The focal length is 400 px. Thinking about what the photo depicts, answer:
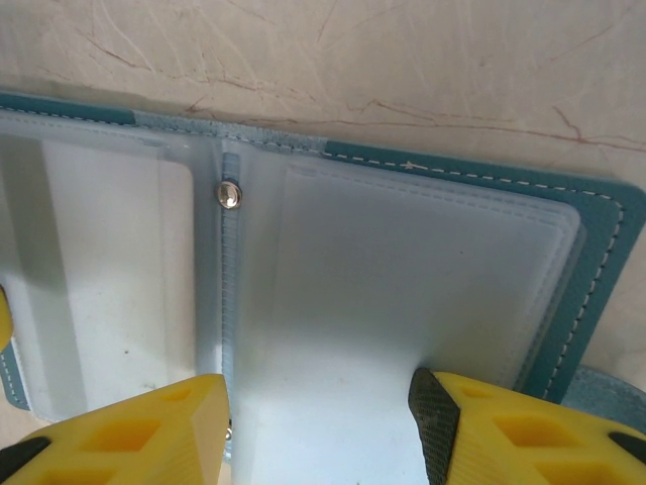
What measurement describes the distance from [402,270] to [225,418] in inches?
2.08

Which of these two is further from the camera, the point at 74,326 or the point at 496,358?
the point at 74,326

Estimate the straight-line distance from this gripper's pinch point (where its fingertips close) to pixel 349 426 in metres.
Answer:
0.013

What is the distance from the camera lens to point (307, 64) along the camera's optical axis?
7.6 cm

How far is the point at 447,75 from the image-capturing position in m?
0.072

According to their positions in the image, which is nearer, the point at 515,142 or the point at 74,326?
the point at 515,142

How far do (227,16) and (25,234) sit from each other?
0.073m

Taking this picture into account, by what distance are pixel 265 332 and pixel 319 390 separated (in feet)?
0.064

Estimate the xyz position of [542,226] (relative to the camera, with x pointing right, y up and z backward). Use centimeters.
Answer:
(4.1, 0.3, -7.2)

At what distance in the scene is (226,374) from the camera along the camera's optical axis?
10.2cm

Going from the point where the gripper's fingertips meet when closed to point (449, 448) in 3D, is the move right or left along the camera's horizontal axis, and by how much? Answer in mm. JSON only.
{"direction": "right", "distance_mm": 23}

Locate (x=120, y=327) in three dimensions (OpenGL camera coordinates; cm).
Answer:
(-5.2, -2.2, -10.3)

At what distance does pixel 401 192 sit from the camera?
75 millimetres

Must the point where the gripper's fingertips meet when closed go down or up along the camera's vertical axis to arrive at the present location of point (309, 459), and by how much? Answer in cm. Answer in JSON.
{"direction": "down", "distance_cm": 2.3}

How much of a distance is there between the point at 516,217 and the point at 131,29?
8.5cm

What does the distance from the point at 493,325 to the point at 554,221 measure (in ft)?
0.077

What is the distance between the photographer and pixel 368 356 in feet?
0.292

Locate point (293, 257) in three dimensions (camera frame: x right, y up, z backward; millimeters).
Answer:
(-5, -3, -84)

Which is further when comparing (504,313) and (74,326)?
(74,326)

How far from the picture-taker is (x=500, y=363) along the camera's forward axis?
8.3cm

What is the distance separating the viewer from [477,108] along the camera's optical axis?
7.3 centimetres

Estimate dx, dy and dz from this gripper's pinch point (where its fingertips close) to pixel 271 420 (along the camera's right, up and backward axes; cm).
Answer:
(-1.4, -1.1, -1.0)

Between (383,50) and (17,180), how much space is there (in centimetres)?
8.7

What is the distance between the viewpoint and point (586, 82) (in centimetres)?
6.7

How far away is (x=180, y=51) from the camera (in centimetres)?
8.1
